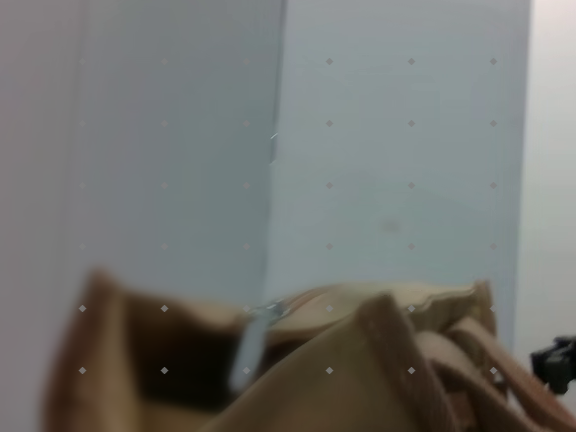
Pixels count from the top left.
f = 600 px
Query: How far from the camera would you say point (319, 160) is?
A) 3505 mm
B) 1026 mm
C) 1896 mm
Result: B) 1026 mm
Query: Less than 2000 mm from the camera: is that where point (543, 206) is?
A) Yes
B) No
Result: A) Yes
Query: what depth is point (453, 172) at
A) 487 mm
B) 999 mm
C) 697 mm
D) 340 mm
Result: B) 999 mm
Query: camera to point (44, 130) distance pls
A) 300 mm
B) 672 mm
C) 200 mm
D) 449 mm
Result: B) 672 mm
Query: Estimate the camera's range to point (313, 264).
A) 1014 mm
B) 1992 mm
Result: A) 1014 mm
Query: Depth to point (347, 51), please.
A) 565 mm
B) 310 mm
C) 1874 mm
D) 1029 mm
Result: D) 1029 mm
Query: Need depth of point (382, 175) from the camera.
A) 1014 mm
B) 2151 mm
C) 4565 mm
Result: A) 1014 mm
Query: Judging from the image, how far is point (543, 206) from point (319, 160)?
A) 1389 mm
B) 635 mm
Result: B) 635 mm
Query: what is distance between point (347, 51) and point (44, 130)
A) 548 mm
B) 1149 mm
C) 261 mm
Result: A) 548 mm
